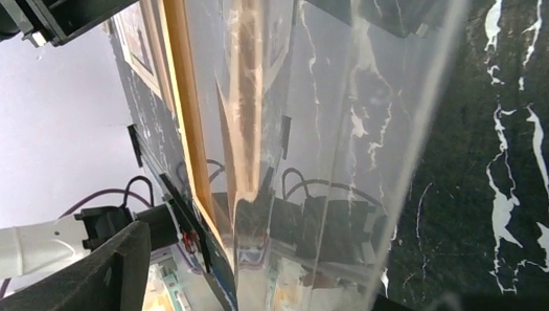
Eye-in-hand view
camera to point (x=393, y=27) longer than camera to point (x=86, y=19)? Reply YES or NO.
=> NO
depth of point (x=192, y=143)
Use a full sentence.
=> Looking through the camera, point (x=192, y=143) is about 39.0 cm away.
Point (x=481, y=87) or point (x=144, y=170): which one is farther away from the camera? Use a full sentence.
=> Given point (x=481, y=87) and point (x=144, y=170), the farther one from the lens is point (x=144, y=170).
how far apart point (x=144, y=170) and point (x=86, y=19)
Use a full sentence.
=> The distance from point (x=144, y=170) to point (x=86, y=19) is 65.8 cm.
How far into the scene is point (x=228, y=36), counting from the camera? Use a full sentence.
=> Along the camera's viewing axis, point (x=228, y=36) is 27.4 cm out.
Is the camera more than 150 cm away from point (x=152, y=300)? Reply YES or NO.
=> NO
